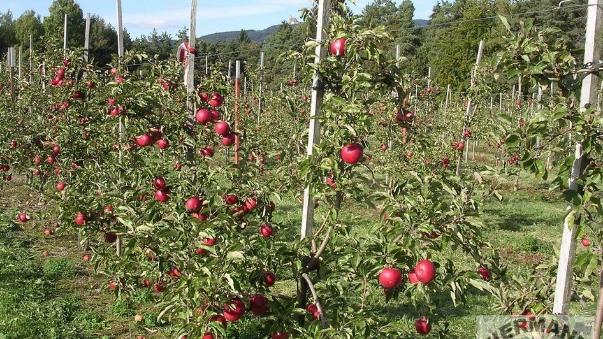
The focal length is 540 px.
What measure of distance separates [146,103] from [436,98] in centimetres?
1435

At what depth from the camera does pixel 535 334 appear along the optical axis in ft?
6.97

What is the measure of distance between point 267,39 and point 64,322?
42.4 metres

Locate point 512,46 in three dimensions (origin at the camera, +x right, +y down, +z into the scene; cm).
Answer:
(79, -46, 202)

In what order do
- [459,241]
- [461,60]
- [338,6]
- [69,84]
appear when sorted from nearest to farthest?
1. [459,241]
2. [338,6]
3. [69,84]
4. [461,60]

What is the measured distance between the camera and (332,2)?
2719mm

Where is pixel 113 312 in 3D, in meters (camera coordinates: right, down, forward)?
(-1.58, 1.20, 4.54)

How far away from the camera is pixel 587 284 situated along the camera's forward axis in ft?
8.43

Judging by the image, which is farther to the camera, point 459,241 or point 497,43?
point 497,43

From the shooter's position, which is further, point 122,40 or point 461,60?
point 461,60

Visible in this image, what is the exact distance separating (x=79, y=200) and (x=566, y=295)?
11.4ft

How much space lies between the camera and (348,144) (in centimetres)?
236

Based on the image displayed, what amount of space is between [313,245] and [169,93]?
136 cm

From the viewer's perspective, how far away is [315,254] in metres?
2.67

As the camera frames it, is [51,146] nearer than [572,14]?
Yes

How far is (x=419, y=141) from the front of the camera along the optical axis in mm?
2508

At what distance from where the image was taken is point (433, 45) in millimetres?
35969

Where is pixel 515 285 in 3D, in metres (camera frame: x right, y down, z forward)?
(1.01, 0.54, 2.54)

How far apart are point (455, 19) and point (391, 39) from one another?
131 ft

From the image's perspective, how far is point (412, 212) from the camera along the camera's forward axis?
2150 mm

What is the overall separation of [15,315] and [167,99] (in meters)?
2.32

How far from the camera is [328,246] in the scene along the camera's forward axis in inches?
108

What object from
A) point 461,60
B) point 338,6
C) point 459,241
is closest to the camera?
point 459,241
